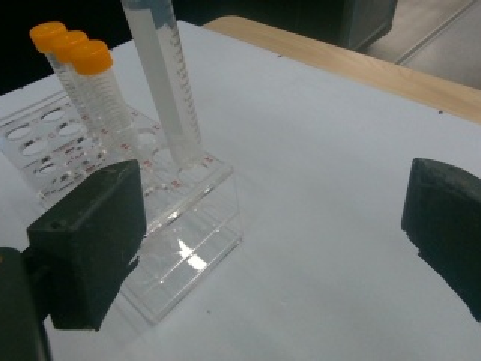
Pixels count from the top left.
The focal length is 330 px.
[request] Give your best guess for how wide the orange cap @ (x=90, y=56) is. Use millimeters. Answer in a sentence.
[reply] The orange cap @ (x=90, y=56) measures 22 mm across.
